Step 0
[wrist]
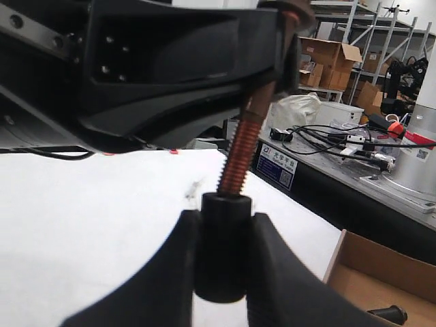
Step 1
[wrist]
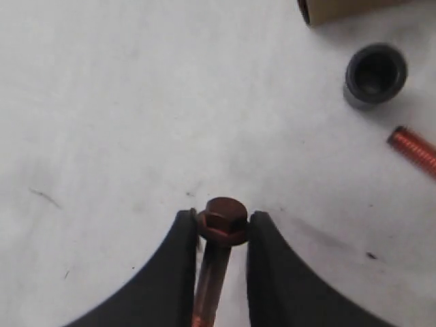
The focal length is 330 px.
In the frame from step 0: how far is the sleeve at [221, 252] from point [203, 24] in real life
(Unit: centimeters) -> 7.5cm
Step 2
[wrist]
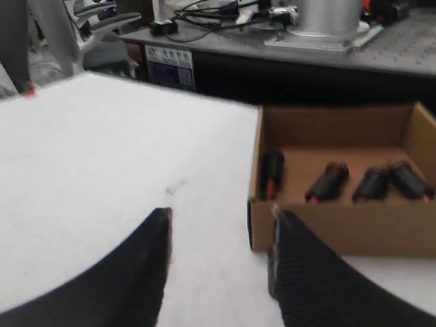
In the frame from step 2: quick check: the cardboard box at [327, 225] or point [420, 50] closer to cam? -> The cardboard box at [327, 225]
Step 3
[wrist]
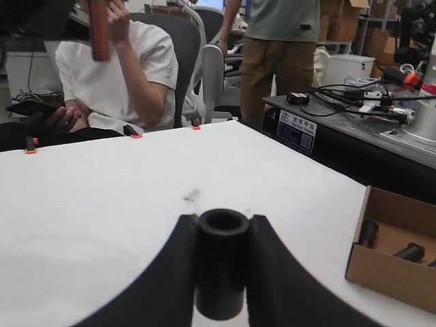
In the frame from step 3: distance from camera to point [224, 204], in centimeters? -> 48.6cm
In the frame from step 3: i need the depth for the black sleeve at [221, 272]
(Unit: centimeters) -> 10.6cm
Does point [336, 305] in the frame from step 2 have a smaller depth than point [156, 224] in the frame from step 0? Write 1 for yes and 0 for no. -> 1
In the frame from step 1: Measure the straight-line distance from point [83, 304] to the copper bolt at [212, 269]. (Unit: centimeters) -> 13.3cm
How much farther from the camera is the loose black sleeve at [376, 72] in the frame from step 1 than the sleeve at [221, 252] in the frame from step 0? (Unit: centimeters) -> 4.5cm
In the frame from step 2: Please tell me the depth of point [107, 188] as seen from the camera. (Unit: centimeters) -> 31.7cm
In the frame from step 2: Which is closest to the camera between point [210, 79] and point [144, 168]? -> Point [144, 168]
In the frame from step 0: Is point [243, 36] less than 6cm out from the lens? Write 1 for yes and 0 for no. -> 0
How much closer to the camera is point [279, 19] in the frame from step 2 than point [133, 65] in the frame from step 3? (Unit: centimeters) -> 32.5cm
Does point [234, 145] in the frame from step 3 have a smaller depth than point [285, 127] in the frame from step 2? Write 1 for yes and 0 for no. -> 0
